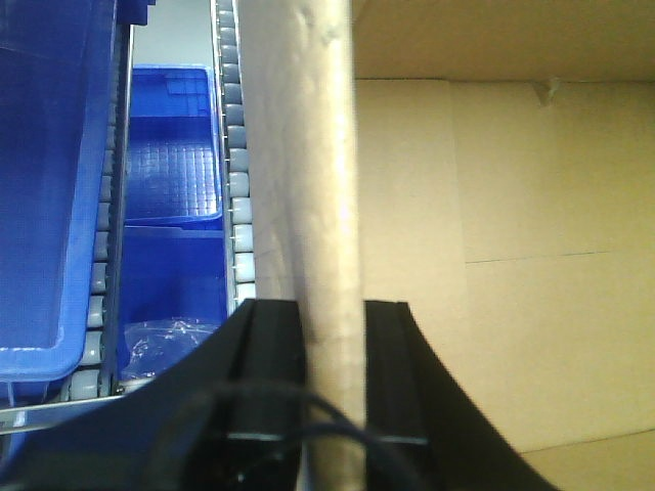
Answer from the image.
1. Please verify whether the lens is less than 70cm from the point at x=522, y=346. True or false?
true
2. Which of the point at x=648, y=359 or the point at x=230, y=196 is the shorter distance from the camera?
point at x=648, y=359
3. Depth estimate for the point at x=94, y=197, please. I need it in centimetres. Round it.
43
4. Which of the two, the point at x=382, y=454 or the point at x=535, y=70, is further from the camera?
point at x=535, y=70
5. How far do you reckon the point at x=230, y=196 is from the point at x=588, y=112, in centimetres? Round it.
35
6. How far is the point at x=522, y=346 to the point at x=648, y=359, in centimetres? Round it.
10
